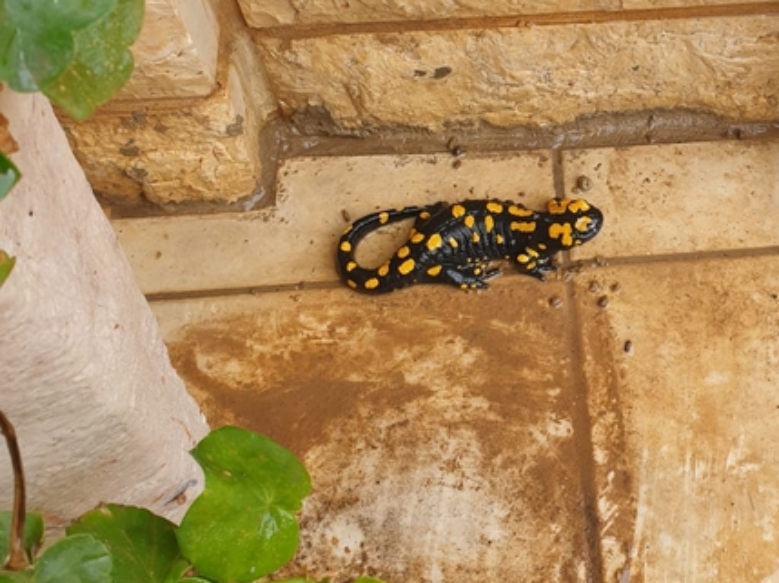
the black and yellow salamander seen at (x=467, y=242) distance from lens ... 77.4 centimetres
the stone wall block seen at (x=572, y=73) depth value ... 79.3 centimetres
